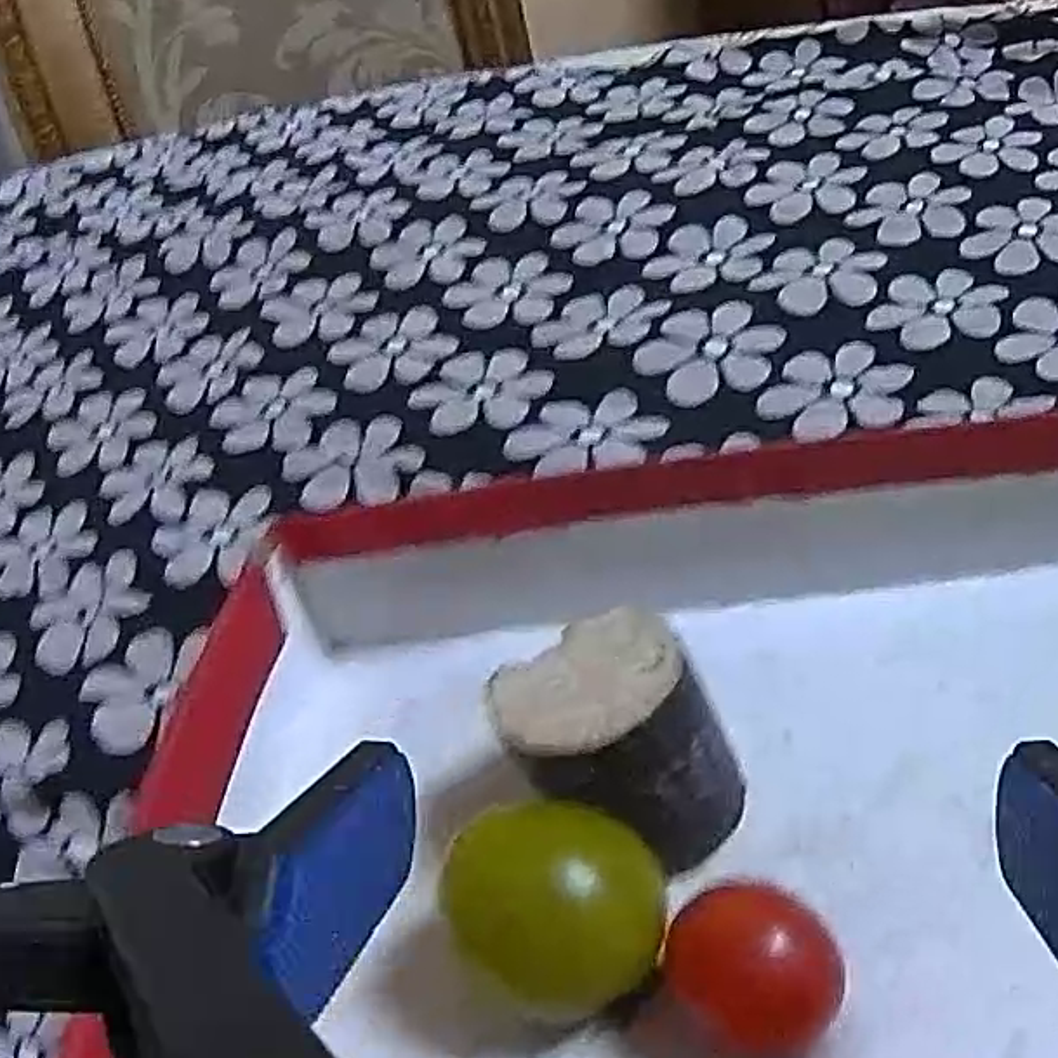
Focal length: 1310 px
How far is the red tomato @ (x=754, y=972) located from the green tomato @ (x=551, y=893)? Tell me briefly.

Close to 3.2 centimeters.

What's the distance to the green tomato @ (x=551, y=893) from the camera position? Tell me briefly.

About 18.2 centimeters from the camera.

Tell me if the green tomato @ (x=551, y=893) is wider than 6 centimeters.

No

